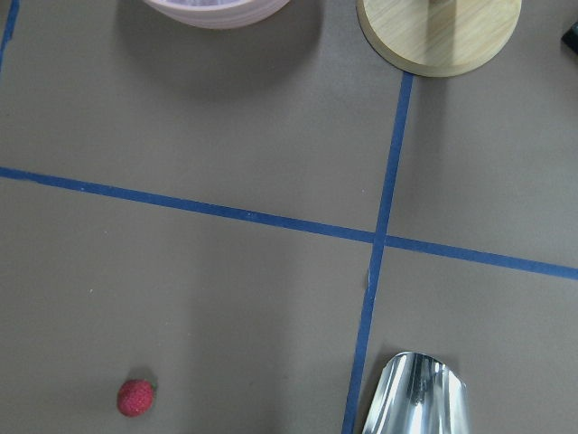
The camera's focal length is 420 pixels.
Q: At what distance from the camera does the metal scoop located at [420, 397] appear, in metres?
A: 0.357 metres
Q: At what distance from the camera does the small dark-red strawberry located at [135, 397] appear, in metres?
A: 0.361 metres
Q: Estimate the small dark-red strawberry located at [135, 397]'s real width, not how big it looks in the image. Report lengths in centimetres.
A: 3.0 centimetres
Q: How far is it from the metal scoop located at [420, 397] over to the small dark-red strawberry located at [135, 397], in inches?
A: 9.6 inches
